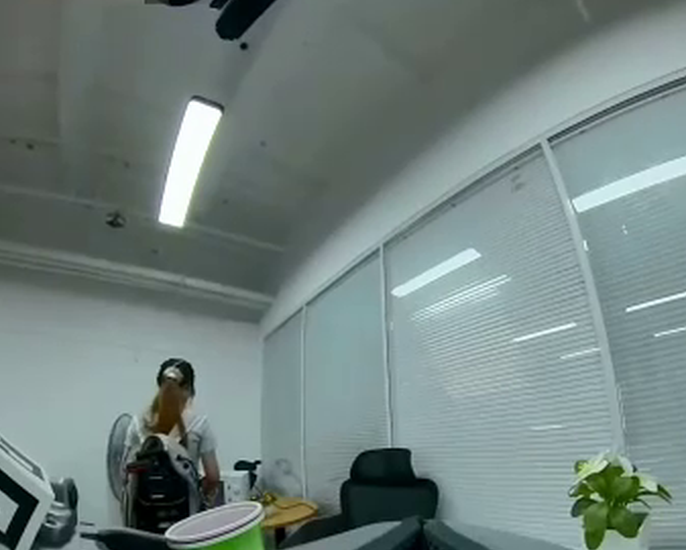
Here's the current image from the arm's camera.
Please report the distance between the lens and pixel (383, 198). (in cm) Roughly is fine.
Approx. 229 cm.
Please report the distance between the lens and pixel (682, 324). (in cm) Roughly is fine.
Approx. 58 cm.
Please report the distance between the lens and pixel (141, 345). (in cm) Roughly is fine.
Approx. 333 cm.
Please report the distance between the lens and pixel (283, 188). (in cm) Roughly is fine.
Approx. 347 cm.
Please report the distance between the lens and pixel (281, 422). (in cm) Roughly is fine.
Approx. 278 cm.
